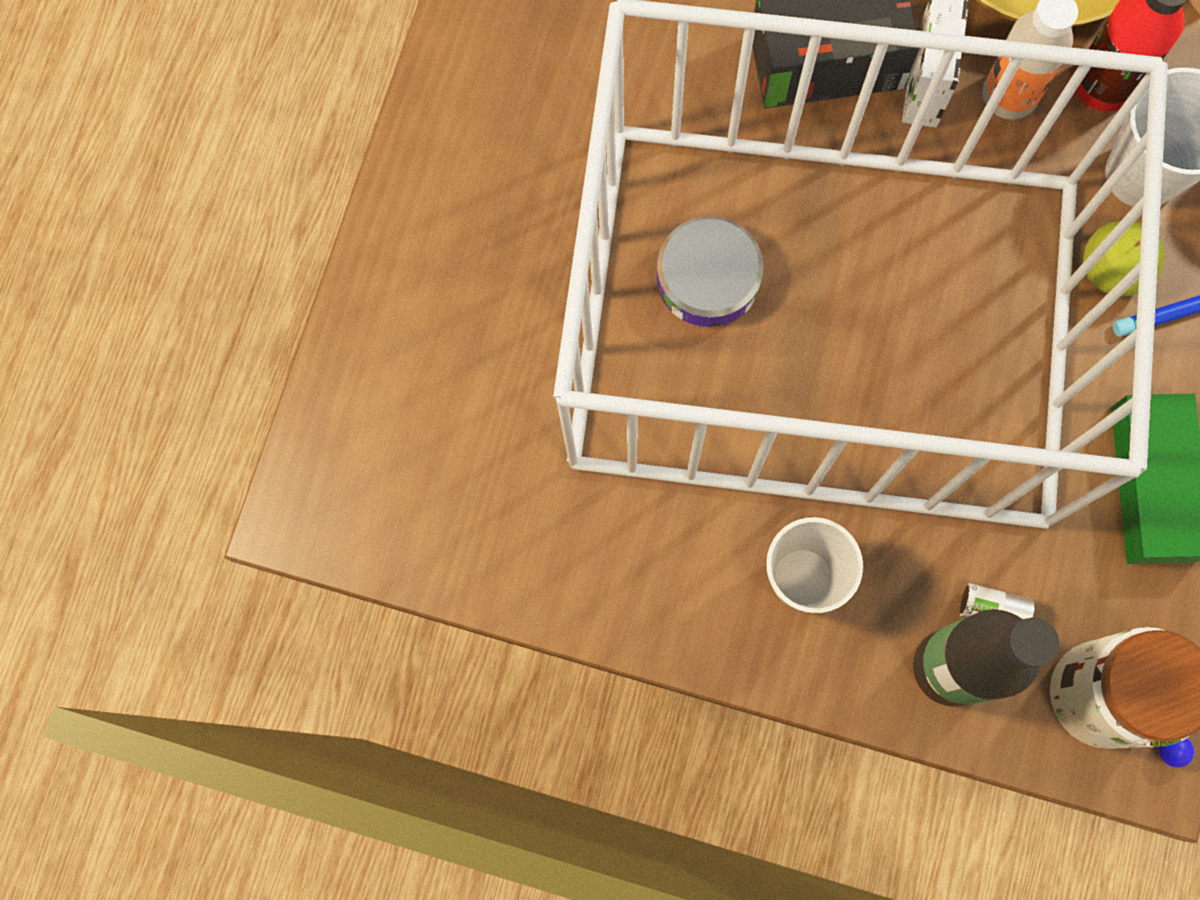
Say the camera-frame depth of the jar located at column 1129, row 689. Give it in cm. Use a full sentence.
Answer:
The camera is 96.9 cm from the jar located at column 1129, row 689.
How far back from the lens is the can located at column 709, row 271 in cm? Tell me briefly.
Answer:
Roughly 113.9 cm from the viewpoint.
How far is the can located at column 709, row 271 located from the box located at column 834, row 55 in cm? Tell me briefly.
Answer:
Roughly 19.8 cm.
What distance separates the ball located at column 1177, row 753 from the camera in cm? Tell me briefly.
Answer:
Around 106.1 cm.
